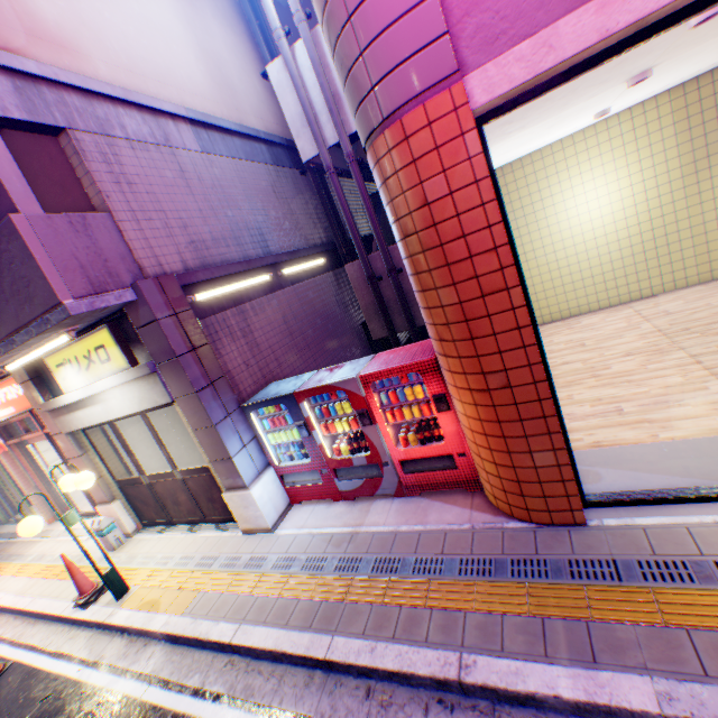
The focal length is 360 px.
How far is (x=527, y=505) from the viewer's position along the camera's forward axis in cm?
410

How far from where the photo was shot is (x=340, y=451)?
18.8 feet

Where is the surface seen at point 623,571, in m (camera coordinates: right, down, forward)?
(2.44, 1.97, 3.32)

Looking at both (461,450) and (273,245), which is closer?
(461,450)

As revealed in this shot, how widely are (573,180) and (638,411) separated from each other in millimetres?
6365

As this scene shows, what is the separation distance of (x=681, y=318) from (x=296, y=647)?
916cm

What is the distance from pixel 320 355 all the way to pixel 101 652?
6291mm

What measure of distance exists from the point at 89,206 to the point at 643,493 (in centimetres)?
816

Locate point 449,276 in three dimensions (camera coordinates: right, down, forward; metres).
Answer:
(0.88, -0.80, 3.49)

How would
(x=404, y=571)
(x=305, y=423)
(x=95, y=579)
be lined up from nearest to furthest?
(x=404, y=571), (x=305, y=423), (x=95, y=579)

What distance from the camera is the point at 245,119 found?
8.44m

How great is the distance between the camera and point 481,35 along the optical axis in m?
2.76

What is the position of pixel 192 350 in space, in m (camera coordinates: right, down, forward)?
(-2.57, -0.13, 5.54)

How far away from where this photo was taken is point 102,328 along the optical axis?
18.4ft

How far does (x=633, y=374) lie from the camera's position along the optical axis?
6262mm

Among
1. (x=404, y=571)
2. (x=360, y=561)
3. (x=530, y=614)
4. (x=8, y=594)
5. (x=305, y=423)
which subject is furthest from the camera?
(x=8, y=594)

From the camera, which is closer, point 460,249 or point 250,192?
point 460,249

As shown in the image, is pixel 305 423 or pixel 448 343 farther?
pixel 305 423

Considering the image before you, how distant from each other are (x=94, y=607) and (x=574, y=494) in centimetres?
744

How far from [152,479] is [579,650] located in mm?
7211

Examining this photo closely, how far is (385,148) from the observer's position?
3379 millimetres

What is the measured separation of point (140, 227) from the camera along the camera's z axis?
5371 millimetres

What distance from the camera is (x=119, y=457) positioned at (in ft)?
26.0
